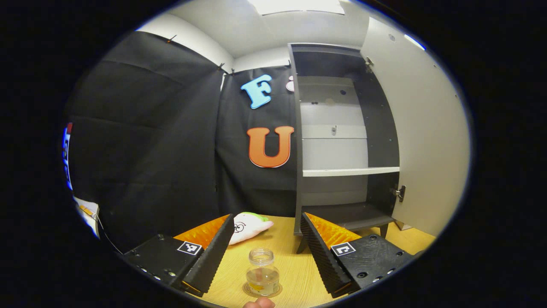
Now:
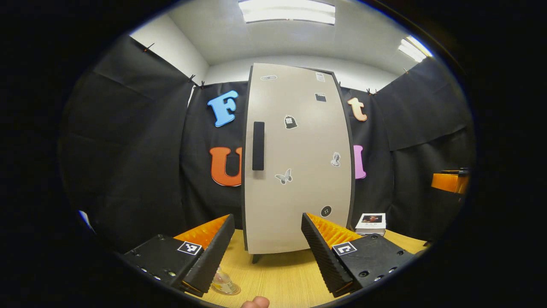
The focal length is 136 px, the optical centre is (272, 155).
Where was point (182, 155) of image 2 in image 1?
[217, 139]
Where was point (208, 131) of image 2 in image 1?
[244, 113]
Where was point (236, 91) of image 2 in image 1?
[269, 75]
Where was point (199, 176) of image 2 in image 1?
[236, 158]
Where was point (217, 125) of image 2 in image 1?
[253, 107]
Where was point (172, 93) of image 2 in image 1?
[204, 79]
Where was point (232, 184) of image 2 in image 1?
[272, 165]
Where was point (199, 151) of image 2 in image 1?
[236, 133]
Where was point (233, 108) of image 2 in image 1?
[268, 90]
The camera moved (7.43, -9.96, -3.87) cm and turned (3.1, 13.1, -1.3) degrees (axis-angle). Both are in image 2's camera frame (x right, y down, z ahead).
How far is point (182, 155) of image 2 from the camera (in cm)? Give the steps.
Same point in image 1: (217, 139)
Lens distortion: too large to triangulate
Estimated depth ≈ 86.1 cm
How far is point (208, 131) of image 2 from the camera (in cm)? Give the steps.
Same point in image 1: (244, 113)
Lens distortion: too large to triangulate
Estimated depth ≈ 93.8 cm
